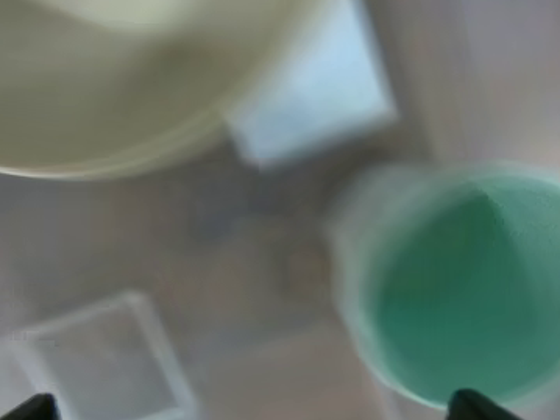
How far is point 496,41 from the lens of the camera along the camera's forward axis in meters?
0.247

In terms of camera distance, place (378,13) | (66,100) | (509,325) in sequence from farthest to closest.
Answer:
(378,13) > (66,100) > (509,325)

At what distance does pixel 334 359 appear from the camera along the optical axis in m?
0.276

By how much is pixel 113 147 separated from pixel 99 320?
119 millimetres

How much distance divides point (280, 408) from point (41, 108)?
0.197m

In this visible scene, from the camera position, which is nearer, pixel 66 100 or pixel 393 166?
pixel 66 100

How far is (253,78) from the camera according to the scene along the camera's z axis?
0.178 meters

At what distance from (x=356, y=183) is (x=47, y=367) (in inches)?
7.56

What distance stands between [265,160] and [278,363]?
111 mm

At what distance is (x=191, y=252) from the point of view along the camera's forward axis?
258mm

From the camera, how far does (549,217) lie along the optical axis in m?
0.160

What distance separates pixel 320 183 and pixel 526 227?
0.340 feet

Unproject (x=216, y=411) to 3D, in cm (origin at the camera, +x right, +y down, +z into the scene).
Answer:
(-3.6, 11.4, 27.9)

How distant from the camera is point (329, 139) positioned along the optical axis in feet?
0.820

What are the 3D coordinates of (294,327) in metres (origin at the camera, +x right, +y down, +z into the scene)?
(0.007, 0.063, 0.270)

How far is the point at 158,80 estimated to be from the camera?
8.10 inches

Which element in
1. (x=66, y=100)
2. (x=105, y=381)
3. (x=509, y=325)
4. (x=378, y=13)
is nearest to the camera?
(x=509, y=325)

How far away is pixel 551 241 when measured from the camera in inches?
6.49

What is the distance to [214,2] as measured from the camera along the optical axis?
206mm

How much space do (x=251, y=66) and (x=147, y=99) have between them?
0.156 feet

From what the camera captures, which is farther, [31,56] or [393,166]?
[393,166]

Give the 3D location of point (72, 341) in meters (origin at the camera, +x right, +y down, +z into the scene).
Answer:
(-0.111, 0.070, 0.263)

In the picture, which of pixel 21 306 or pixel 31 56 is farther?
pixel 21 306
